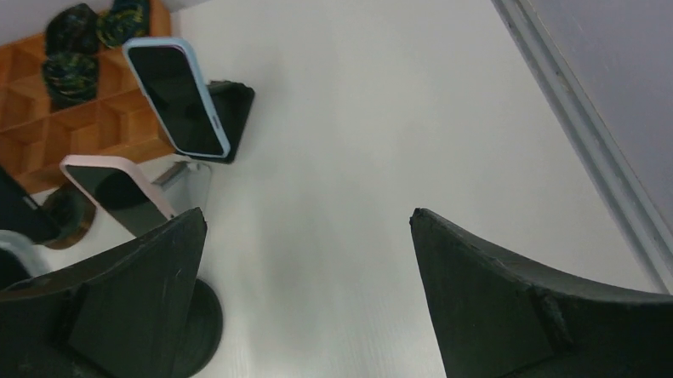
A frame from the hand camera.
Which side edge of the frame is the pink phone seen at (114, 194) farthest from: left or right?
right
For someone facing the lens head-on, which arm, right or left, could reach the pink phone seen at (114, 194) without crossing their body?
right
